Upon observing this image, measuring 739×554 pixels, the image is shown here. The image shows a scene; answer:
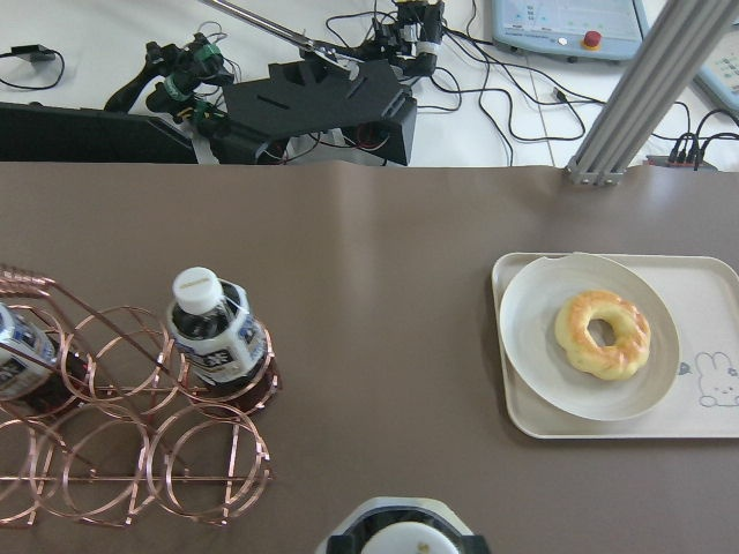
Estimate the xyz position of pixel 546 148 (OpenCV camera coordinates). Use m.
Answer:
(0.293, -0.219, 0.890)

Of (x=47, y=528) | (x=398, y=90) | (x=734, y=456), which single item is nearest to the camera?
(x=47, y=528)

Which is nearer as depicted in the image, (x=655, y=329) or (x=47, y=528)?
(x=47, y=528)

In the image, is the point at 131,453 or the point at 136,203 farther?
the point at 136,203

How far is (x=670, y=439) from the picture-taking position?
1.840 feet

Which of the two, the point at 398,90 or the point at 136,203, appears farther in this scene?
the point at 398,90

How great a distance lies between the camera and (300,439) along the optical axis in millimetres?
538

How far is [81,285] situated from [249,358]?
28.3 cm

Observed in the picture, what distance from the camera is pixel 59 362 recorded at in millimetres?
453

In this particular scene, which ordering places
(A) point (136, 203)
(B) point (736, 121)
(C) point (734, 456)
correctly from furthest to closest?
(B) point (736, 121), (A) point (136, 203), (C) point (734, 456)

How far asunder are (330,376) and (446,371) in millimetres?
125

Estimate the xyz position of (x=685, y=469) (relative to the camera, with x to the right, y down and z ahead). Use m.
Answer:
(0.322, 0.194, 0.547)

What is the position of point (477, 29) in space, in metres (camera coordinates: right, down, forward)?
(0.204, -0.478, 1.022)

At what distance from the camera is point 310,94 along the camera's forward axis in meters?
0.734

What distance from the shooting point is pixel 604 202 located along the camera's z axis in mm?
706

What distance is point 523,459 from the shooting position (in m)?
0.542

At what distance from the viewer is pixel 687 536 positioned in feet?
1.694

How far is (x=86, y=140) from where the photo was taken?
27.39 inches

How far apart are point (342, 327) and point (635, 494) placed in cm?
34.2

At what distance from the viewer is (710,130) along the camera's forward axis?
3.052ft

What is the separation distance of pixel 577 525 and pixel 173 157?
0.641 metres

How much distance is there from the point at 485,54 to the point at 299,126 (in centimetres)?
47.4

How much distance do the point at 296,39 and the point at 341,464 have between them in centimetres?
64.7
